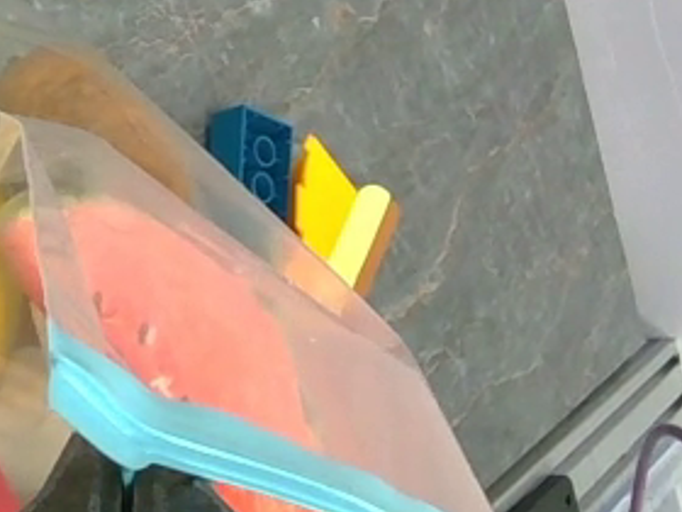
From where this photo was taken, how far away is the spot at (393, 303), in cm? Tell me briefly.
The spot at (393, 303) lies at roughly 54.4 cm from the camera.

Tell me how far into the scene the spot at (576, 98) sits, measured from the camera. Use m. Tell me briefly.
In this image, the depth of the spot at (576, 98) is roughly 0.742 m.

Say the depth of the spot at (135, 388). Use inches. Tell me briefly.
The distance between the lens and the spot at (135, 388) is 4.9 in.

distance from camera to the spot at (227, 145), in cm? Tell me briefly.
The spot at (227, 145) sits 43.6 cm from the camera.

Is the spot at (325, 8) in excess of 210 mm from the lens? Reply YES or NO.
YES

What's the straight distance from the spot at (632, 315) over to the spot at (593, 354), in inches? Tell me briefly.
The distance from the spot at (632, 315) to the spot at (593, 354) is 2.7 in.

